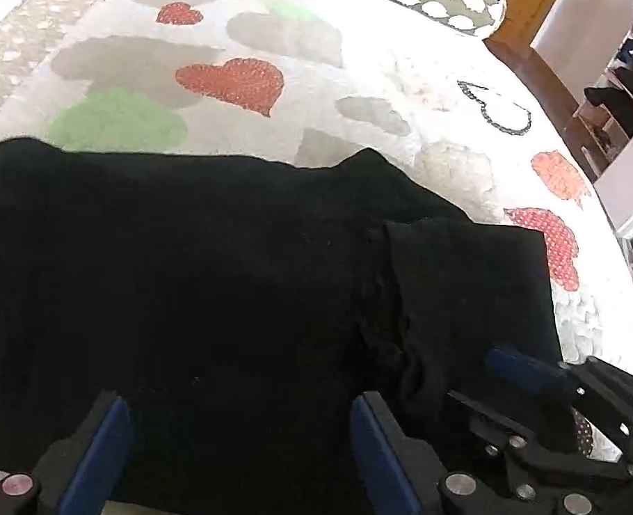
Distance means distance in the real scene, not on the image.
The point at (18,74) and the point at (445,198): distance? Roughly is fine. 37 cm
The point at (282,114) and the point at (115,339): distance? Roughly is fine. 23 cm
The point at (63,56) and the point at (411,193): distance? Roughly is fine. 31 cm
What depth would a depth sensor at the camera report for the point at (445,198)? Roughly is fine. 33 cm
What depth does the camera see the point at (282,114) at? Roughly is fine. 33 cm
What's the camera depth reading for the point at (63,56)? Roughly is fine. 30 cm
